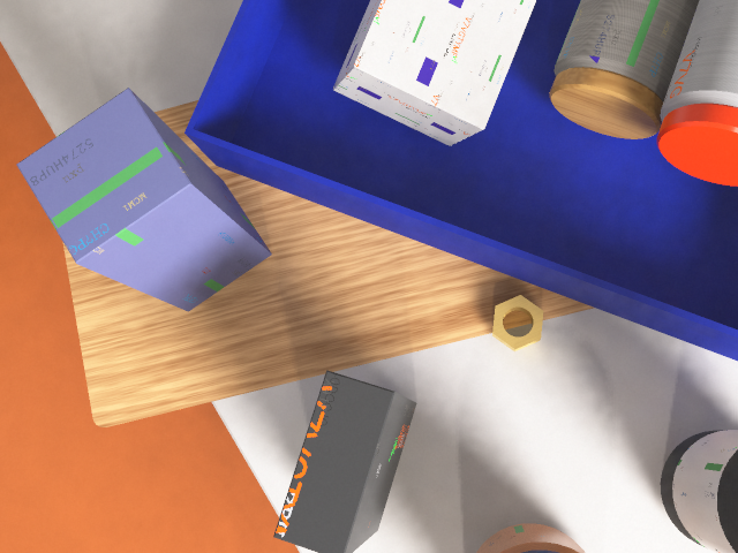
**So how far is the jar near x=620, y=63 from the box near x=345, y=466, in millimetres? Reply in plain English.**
About 299mm, straight-line.

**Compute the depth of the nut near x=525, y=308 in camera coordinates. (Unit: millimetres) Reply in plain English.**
That's 619mm.

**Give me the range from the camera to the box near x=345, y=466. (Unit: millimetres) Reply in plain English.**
Somewhere near 473mm.

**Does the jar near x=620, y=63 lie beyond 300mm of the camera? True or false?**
true

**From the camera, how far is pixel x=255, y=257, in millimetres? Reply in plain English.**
Roughly 647mm.

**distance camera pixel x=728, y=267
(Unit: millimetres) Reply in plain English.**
Pixel x=728, y=267 sits about 621mm away.

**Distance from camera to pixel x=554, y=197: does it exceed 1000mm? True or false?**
false

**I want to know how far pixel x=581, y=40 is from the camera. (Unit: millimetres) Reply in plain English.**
Depth: 588mm.

